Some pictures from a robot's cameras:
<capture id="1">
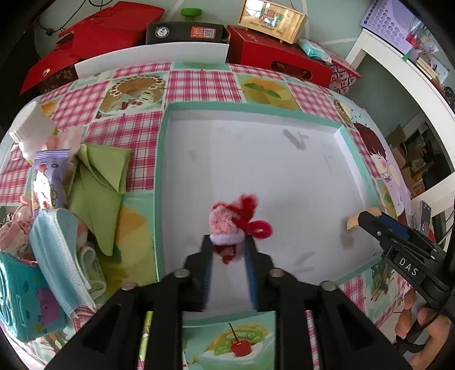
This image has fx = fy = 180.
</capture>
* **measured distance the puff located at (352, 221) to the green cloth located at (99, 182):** 0.292 m
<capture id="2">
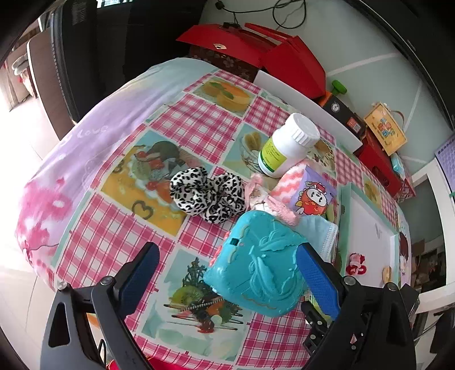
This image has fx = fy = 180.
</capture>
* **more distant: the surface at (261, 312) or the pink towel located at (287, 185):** The pink towel located at (287, 185)
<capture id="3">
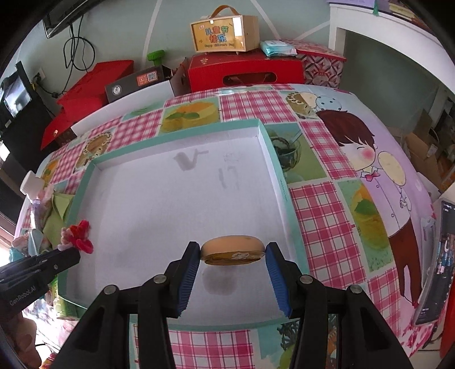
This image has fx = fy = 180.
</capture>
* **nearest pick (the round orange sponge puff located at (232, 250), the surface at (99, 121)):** The round orange sponge puff located at (232, 250)
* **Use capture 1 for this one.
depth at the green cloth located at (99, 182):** 0.138 m
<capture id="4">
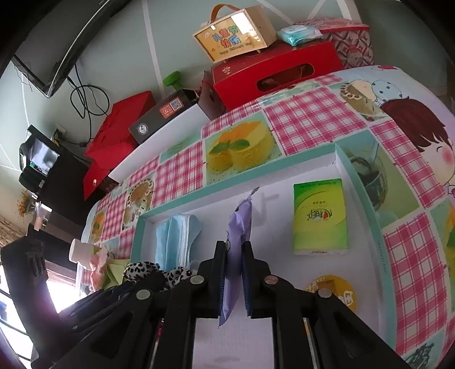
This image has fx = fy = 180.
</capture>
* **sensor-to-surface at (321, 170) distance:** 0.165 m
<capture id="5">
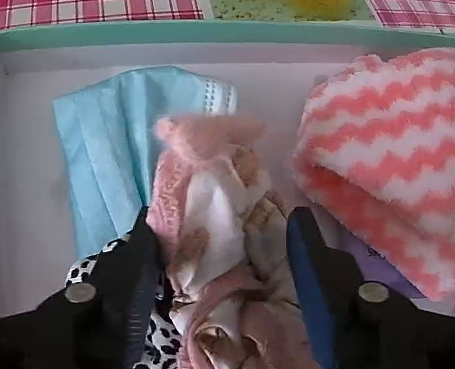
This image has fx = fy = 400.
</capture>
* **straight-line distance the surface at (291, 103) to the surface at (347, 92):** 0.046 m
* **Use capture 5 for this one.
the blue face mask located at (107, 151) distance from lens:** 0.147 m
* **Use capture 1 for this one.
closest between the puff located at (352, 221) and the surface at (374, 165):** The puff located at (352, 221)
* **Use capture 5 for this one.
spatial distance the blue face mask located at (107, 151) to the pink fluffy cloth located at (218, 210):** 0.060 m
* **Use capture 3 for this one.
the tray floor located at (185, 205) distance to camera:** 0.191 m
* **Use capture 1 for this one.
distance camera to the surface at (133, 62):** 0.275 m
